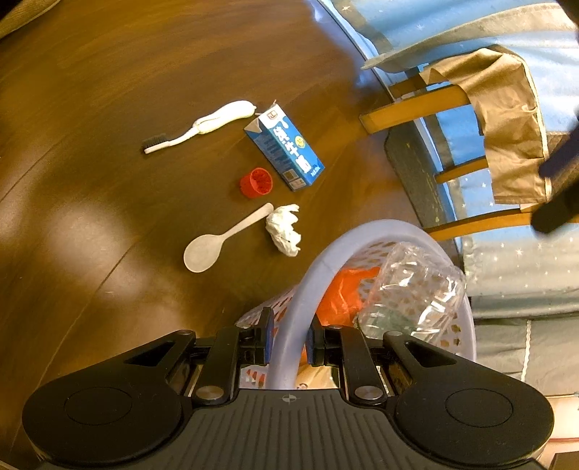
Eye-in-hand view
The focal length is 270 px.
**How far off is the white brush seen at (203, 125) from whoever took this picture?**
29.2 cm

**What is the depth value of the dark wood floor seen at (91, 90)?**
20.4 cm

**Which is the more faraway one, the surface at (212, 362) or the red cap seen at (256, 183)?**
the red cap seen at (256, 183)

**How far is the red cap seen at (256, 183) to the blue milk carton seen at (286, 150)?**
5.9 cm

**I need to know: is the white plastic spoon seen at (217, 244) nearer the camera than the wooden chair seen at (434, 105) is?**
yes

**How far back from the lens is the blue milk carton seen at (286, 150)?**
34.3 cm

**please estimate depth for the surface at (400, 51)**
42.8 cm

